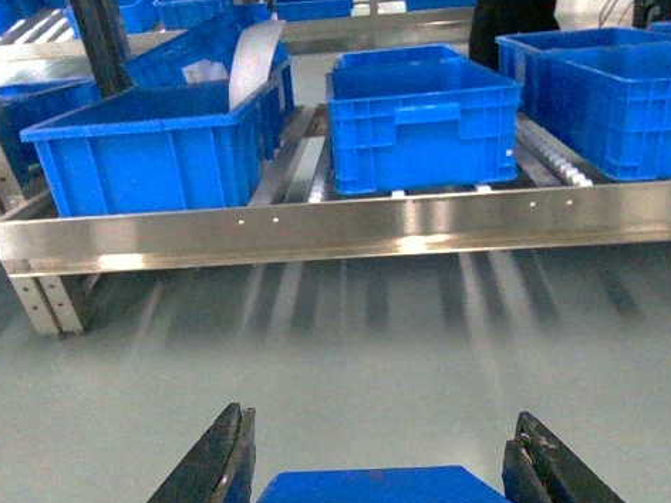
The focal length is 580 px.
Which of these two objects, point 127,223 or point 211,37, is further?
point 211,37

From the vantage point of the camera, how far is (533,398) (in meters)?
1.013

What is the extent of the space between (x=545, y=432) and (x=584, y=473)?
0.019m

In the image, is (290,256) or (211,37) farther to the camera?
(211,37)

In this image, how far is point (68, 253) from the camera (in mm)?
1002

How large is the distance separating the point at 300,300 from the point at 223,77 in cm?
55.8

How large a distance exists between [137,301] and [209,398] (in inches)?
17.21

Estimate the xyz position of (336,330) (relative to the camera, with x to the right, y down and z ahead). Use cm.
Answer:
(0.1, 17.3, 124.2)

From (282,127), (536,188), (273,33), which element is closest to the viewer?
(536,188)

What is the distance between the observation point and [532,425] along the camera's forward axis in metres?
0.130

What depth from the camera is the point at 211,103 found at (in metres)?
1.364

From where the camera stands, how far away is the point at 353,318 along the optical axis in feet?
4.156

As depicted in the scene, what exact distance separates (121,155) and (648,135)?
848 mm

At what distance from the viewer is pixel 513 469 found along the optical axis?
0.462 ft

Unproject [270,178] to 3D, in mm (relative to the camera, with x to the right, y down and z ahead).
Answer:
(-122, -137, 1090)

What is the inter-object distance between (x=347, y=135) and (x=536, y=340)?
562 millimetres

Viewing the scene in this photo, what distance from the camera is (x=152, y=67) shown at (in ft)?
4.558

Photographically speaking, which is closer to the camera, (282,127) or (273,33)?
(273,33)

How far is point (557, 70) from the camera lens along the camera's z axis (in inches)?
47.49

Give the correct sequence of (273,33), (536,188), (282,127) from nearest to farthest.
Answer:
(536,188) < (273,33) < (282,127)

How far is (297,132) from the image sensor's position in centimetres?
145.5

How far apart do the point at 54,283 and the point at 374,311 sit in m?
0.691

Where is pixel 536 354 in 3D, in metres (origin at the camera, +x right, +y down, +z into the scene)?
(0.393, 0.203, 1.110)
